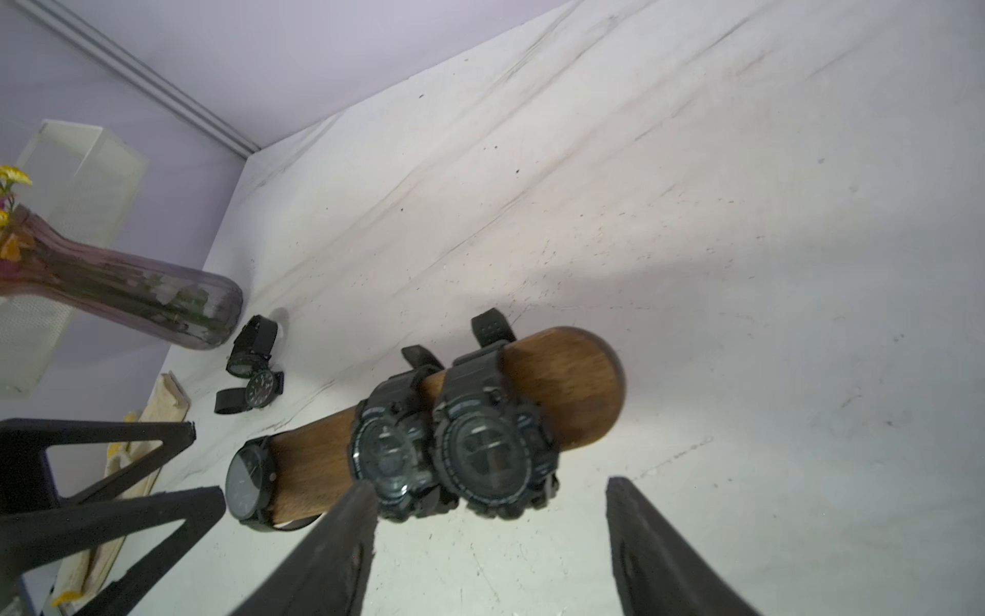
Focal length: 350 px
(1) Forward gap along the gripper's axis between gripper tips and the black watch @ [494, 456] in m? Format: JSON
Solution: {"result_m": 0.035}
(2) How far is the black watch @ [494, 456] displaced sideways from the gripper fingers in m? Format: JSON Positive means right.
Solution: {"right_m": 0.002}
